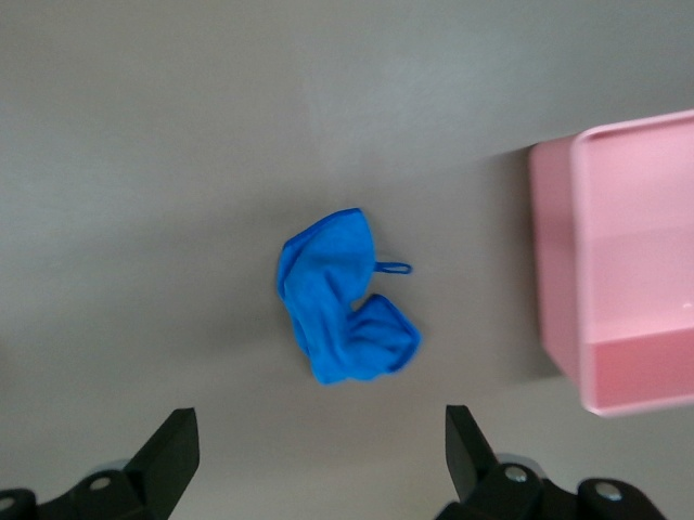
For this photo, is pixel 550,381 or pixel 618,152 closer to the camera?
A: pixel 550,381
B: pixel 618,152
B

What depth would a depth sensor at the camera report for pixel 78,16?
A: 146.8 centimeters
B: 73.0 centimeters
C: 36.3 centimeters
C

Let me know the depth of pixel 88,148.
A: 39.0 centimeters
B: 70.8 centimeters
A

How far does the camera sit from pixel 101,35?
A: 36.6 centimeters
B: 22.3 centimeters
A

Estimate how far from the lens pixel 200,131 is.
A: 154.3 centimeters
B: 77.4 centimeters
C: 38.8 centimeters
C

Pixel 299,299 — depth?
A: 36.4 centimeters
B: 24.1 centimeters
A

